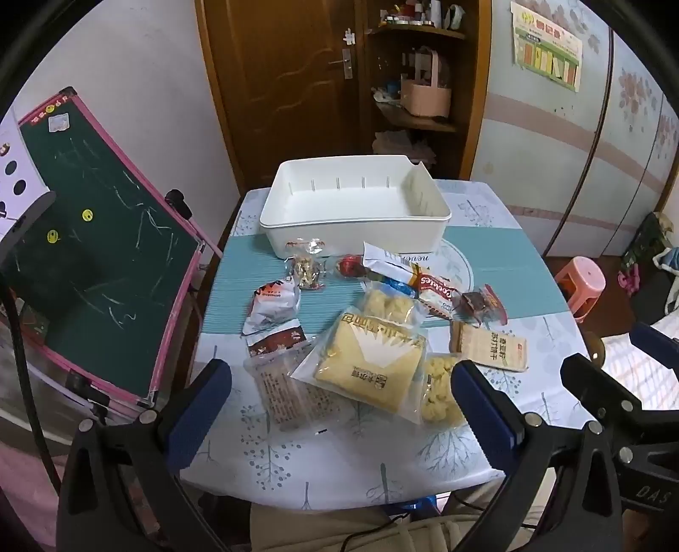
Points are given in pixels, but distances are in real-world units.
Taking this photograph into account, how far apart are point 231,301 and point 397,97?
127.3 centimetres

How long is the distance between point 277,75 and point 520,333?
1.592m

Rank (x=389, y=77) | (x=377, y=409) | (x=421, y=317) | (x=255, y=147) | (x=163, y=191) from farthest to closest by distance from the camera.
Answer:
(x=255, y=147) > (x=389, y=77) > (x=163, y=191) > (x=421, y=317) > (x=377, y=409)

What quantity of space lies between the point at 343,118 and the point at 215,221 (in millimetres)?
968

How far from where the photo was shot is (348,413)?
0.293 m

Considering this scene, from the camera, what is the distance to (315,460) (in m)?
0.258

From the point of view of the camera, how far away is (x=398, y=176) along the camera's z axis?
56.4 cm

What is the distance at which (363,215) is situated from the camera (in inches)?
20.84

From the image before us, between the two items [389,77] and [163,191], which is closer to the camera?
[163,191]

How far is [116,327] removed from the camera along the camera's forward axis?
401 mm

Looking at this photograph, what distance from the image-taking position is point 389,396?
26.0 centimetres

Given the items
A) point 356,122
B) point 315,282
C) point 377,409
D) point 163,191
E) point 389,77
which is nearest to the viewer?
point 377,409

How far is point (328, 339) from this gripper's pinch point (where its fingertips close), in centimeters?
18.9

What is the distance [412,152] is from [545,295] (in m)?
1.027

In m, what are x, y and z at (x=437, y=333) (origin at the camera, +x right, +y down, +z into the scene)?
(0.144, 0.066, 0.351)

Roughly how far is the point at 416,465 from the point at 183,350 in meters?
1.126

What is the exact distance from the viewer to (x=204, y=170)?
47.07 inches

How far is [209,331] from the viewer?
1.233 ft

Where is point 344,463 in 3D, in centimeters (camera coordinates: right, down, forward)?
(0.9, 20.3, 25.5)

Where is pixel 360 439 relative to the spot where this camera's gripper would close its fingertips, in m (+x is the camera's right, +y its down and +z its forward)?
(0.028, 0.145, 0.142)

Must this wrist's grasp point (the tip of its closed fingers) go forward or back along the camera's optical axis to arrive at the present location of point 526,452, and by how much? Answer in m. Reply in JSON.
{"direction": "back", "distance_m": 0.081}

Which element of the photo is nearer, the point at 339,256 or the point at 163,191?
the point at 339,256

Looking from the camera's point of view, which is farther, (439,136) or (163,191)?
(439,136)

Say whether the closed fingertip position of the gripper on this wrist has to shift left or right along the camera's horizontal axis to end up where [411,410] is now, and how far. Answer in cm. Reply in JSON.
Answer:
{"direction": "right", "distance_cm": 8.2}

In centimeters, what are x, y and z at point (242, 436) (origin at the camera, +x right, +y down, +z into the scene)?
(-12.0, 18.9, 27.8)

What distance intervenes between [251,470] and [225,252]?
15.45 inches

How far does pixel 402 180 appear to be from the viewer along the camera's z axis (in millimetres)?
569
